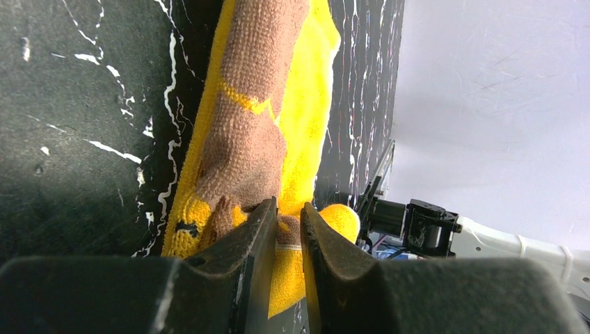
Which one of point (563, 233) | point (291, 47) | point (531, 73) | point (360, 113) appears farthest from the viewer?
point (563, 233)

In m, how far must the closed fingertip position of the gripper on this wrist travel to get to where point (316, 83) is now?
0.07

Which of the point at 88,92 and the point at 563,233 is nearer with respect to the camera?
the point at 88,92

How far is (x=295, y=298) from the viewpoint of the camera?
0.15 meters

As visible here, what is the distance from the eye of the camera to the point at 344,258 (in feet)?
0.26

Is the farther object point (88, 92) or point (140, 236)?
point (140, 236)

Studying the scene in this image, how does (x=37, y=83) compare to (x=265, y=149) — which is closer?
(x=37, y=83)

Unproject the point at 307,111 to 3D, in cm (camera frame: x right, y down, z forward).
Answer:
(1.0, -3.3, 17.2)

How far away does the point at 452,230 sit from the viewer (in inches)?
18.41

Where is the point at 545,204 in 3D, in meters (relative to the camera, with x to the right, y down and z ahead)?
(0.591, 0.081, 0.687)

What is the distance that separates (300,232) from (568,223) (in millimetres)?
843

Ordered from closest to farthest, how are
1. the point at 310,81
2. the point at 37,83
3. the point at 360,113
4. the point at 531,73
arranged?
the point at 37,83 → the point at 310,81 → the point at 360,113 → the point at 531,73

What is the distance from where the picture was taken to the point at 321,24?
0.550 feet

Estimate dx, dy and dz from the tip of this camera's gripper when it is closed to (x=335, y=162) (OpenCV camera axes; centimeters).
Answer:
(4.8, -2.6, 15.4)

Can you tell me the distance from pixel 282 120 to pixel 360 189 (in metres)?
0.33

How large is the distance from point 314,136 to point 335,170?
0.12 m

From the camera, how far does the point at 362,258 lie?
80mm

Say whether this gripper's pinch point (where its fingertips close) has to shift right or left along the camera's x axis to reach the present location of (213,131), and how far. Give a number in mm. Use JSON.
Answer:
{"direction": "left", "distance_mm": 24}

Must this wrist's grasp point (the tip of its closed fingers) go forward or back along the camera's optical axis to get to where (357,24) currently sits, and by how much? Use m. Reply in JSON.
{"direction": "forward", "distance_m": 0.154}

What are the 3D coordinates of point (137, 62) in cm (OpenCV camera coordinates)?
(-4.5, -3.2, 8.8)

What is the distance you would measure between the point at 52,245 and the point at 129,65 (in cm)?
5.2

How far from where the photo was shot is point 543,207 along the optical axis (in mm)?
690

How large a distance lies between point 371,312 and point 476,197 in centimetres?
84.1

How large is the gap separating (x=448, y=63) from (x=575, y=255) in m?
0.42

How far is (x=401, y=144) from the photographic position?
30.28 inches

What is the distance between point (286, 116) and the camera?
15.3cm

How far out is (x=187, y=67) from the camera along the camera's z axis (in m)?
0.11
